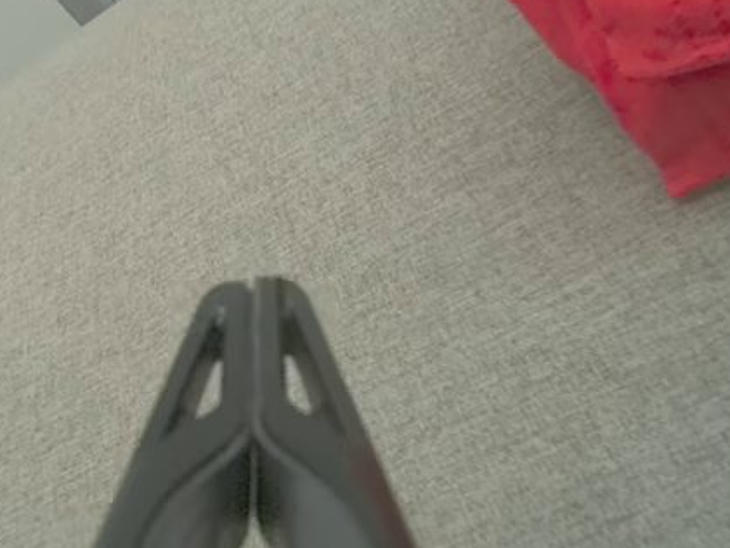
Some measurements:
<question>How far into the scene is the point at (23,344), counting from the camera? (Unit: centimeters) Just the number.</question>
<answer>25.7</answer>
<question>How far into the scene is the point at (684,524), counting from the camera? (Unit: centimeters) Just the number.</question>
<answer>15.4</answer>
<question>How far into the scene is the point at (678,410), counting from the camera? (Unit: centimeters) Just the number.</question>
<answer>16.5</answer>
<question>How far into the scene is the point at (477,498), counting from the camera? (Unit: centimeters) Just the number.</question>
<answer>17.1</answer>
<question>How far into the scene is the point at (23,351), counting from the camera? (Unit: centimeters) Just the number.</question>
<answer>25.5</answer>
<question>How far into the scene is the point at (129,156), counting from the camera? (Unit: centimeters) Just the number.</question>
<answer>28.9</answer>
